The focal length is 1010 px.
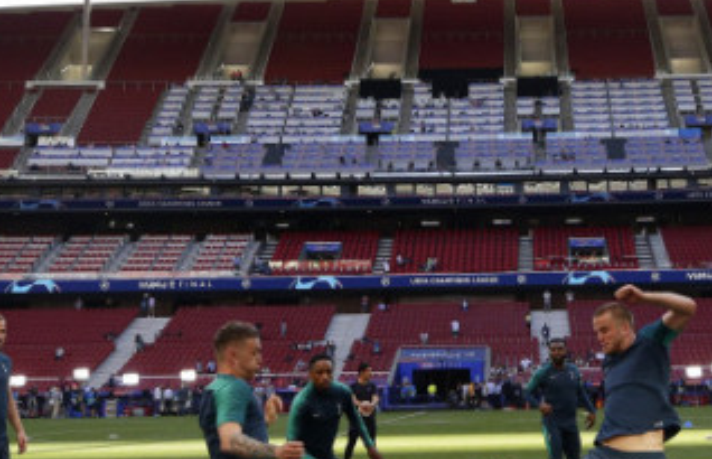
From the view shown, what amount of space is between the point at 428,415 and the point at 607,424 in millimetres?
32381

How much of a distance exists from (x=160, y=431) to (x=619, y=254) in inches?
1063

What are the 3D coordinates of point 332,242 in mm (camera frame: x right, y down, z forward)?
(-1139, 710, 54417)

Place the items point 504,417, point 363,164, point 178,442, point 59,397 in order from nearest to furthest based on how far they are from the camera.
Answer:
point 178,442 < point 504,417 < point 59,397 < point 363,164

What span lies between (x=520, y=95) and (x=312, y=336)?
20533 mm

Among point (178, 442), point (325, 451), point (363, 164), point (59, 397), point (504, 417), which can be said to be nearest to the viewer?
point (325, 451)

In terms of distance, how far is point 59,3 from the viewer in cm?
6811

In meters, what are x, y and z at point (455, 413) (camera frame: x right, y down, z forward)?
(3.97, 7.23, 39.50)

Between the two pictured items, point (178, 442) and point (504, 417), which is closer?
point (178, 442)

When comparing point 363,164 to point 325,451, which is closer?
point 325,451

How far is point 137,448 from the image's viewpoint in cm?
2559

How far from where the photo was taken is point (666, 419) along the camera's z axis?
6.33 m

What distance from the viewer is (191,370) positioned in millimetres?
45574

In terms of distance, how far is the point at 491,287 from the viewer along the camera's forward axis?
164 ft

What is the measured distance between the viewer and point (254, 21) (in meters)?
67.0

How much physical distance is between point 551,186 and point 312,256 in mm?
13436

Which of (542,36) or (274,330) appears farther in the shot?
(542,36)

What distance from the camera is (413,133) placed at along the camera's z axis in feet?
187

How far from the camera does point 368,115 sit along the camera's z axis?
58.8 meters

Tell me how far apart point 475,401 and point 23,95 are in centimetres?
3561

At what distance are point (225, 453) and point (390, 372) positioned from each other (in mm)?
39893

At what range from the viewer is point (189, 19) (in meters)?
67.3

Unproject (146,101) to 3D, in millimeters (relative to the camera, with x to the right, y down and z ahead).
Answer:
(-12127, -7543, 61398)
